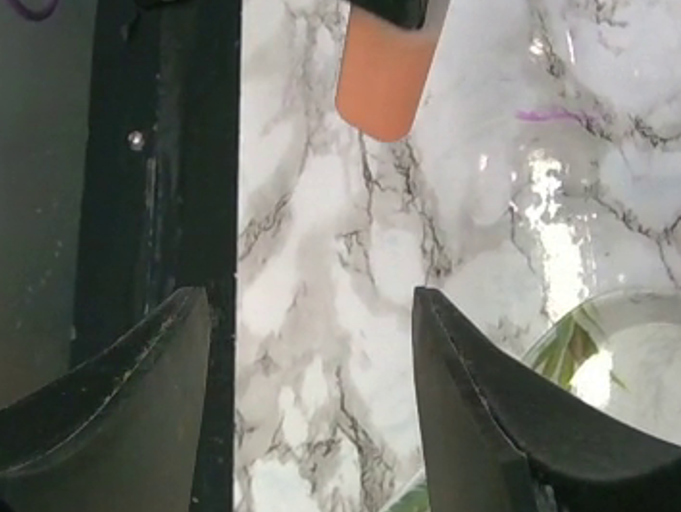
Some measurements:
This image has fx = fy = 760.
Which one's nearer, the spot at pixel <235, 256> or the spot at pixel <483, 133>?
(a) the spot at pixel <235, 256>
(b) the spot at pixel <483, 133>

(b)

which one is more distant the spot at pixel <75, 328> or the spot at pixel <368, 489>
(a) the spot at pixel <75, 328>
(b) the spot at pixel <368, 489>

(a)

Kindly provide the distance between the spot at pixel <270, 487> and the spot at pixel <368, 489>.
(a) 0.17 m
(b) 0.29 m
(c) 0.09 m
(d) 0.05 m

(d)

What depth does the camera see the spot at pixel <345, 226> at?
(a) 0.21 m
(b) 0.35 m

(b)

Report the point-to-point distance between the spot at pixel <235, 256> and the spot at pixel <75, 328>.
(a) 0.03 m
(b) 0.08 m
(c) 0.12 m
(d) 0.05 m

(c)

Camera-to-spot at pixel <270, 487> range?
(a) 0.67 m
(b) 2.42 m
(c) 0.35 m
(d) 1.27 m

(c)

